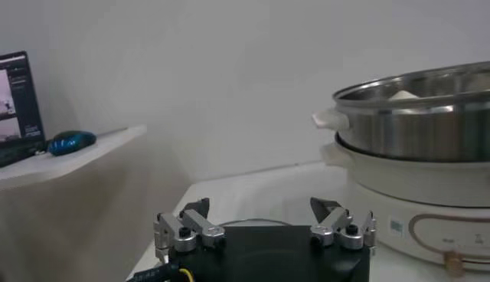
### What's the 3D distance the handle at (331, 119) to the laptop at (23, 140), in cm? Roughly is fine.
~78 centimeters

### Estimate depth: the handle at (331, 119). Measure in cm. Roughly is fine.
~38 centimeters

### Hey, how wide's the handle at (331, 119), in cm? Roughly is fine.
~5 centimeters

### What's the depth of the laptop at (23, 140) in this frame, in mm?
~669 millimeters

